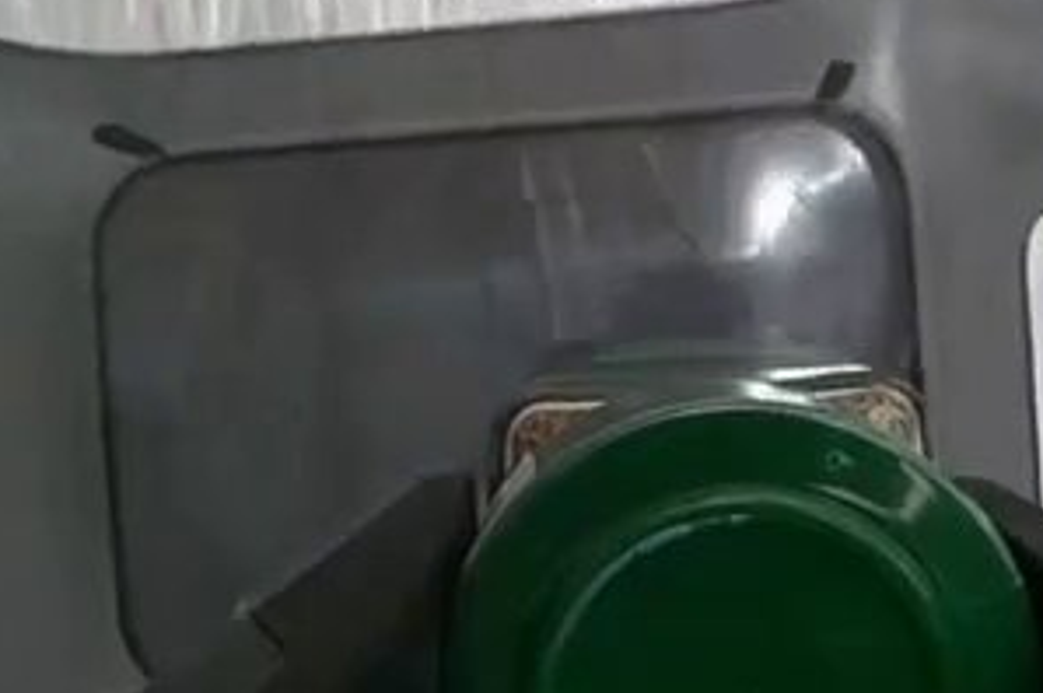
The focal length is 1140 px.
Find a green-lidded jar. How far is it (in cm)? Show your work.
Position in the image: (743, 645)
Endpoints: (446, 672), (1034, 672)
Size in the image = 1034 - 446 = 588 px
Physical size ≈ 4.2 cm
Distance from the camera = focal length × physical size / size in the image = 1140 × 4.2 / 588 = 8.1 cm
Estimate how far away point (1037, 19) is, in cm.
23.4
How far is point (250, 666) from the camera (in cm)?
6.8
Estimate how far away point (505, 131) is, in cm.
24.0
